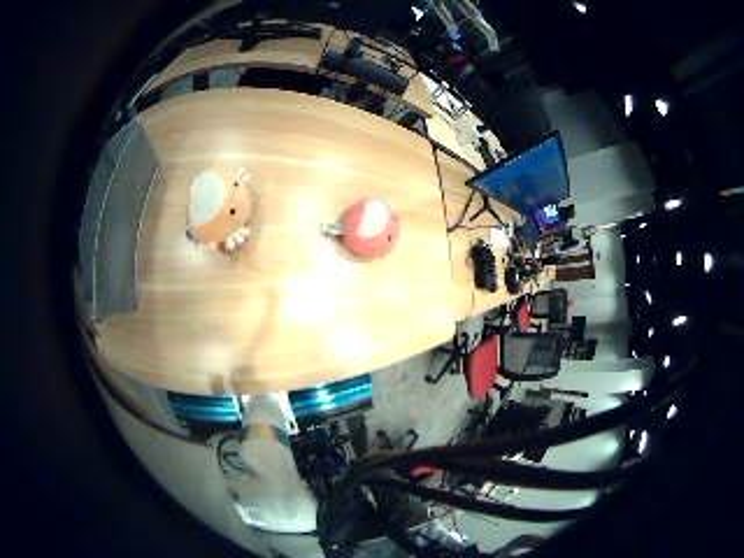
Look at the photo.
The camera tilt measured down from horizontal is 62 deg.
